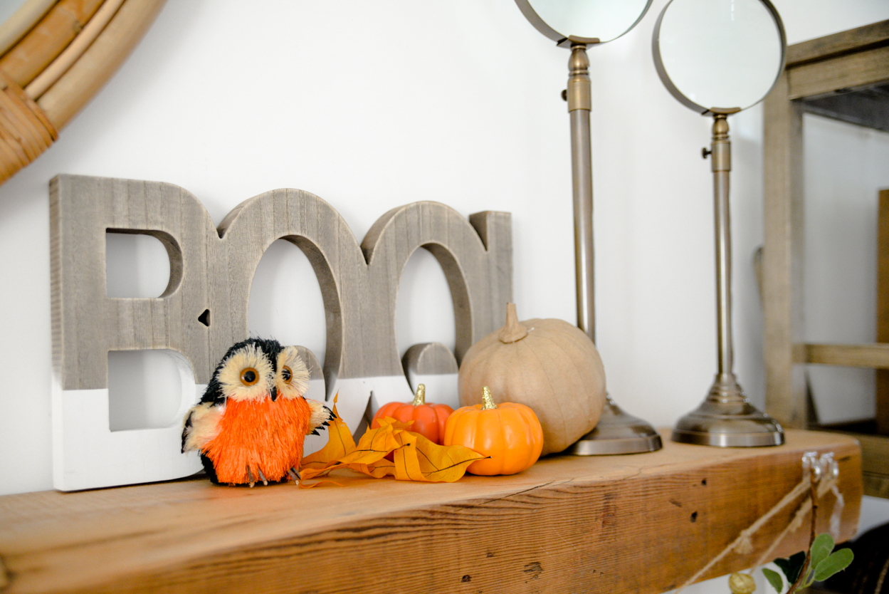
Prompt: Which is more close to camera, the wooden boo sign at pixel column 224, row 307 or pixel column 419, row 92?
Response: In this photo, of the wooden boo sign at pixel column 224, row 307 and pixel column 419, row 92, the one closer to the camera is the wooden boo sign at pixel column 224, row 307.

Prompt: Calculate the distance from the tan paper pumpkin at pixel column 539, row 376 to the orange pumpkin at pixel column 497, row 435.
Response: As the crow flies, the tan paper pumpkin at pixel column 539, row 376 to the orange pumpkin at pixel column 497, row 435 is 0.085 metres.

Prompt: Is the owl figurine at pixel column 255, row 416 in excess of 0.5 metres from the lens? Reply YES or NO.
Response: YES

